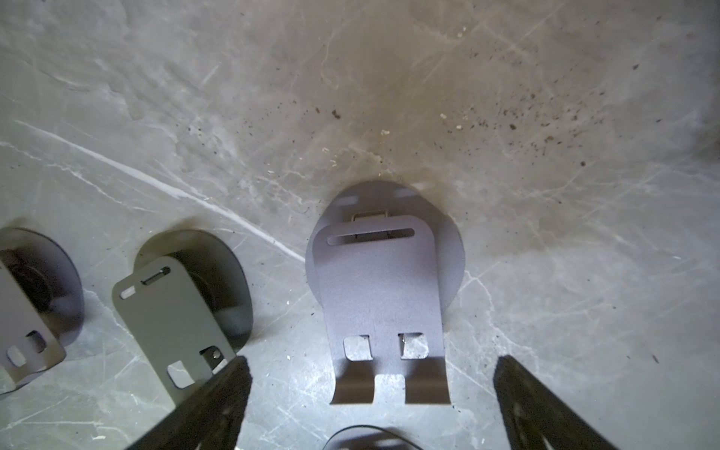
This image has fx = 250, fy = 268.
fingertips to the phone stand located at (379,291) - 0.005 metres right, 0.006 metres up, 0.035 metres forward
